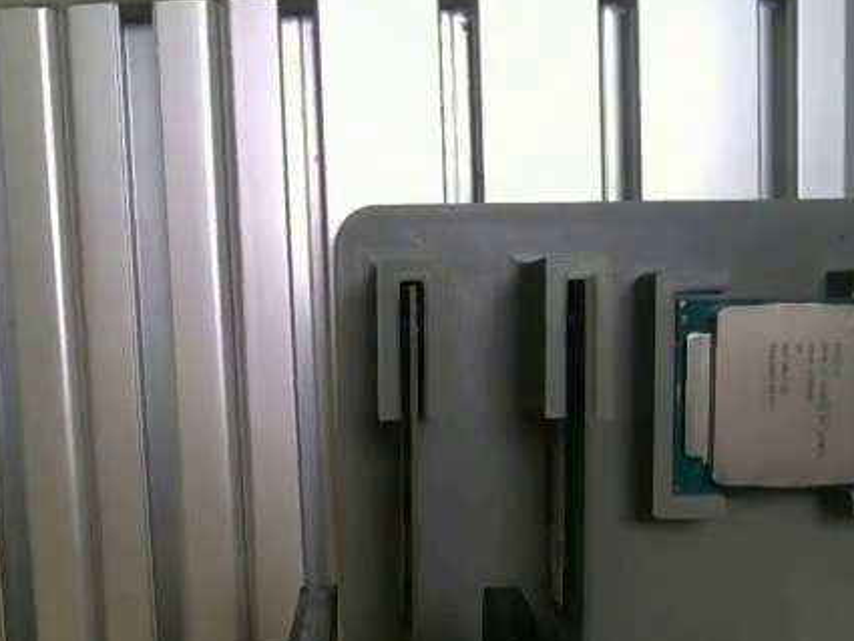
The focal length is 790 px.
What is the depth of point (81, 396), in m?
0.203
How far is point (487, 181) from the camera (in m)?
0.197
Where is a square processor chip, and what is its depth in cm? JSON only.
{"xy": [790, 384], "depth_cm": 17.9}
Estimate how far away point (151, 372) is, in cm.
20.3
